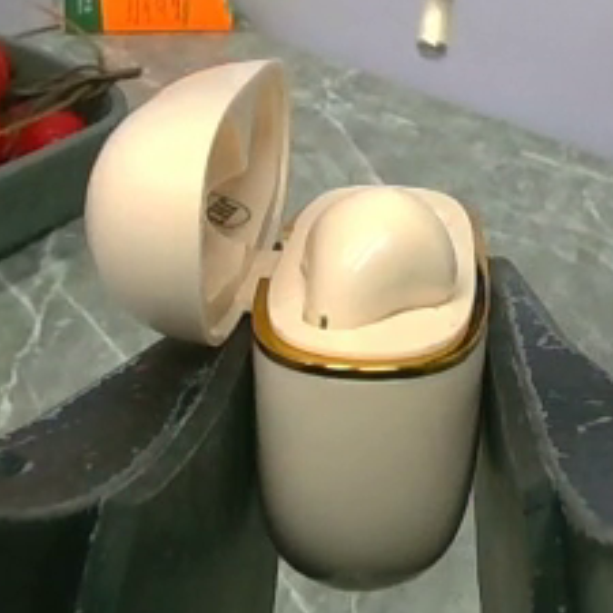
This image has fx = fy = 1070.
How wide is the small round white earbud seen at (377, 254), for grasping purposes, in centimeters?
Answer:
1.4 centimeters
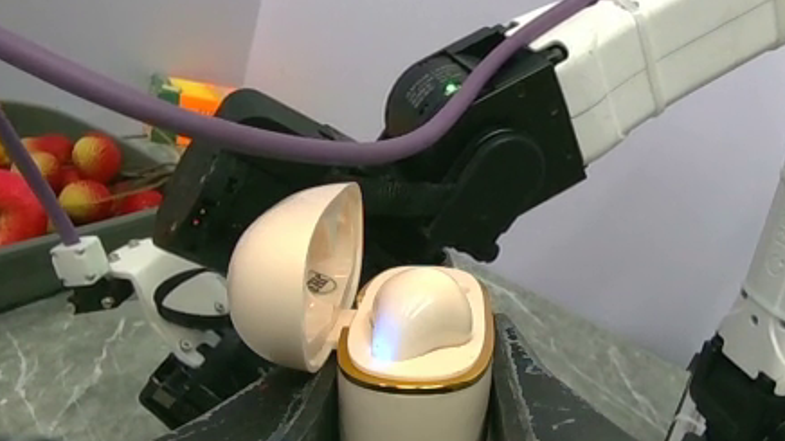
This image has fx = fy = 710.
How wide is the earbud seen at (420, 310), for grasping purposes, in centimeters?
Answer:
1.4 centimeters
